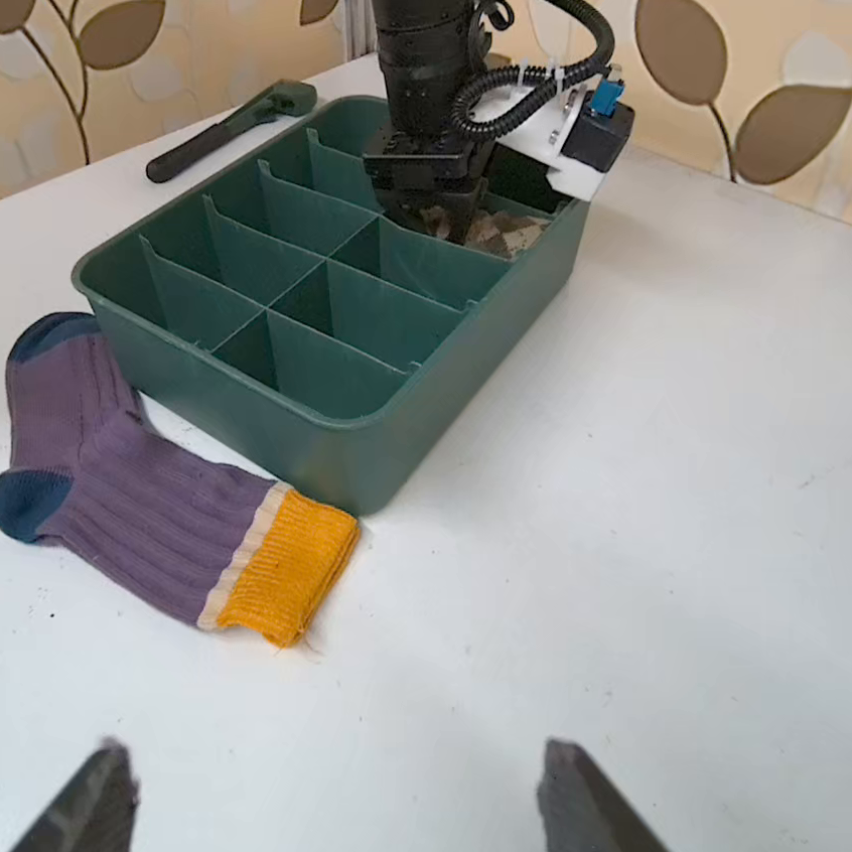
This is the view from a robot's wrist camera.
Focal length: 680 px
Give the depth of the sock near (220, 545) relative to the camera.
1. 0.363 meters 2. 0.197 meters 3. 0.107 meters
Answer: 1
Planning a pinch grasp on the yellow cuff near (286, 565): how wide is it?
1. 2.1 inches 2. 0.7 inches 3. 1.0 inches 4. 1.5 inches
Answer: 1
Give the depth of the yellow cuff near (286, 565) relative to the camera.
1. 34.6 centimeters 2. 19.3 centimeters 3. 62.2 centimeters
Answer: 1
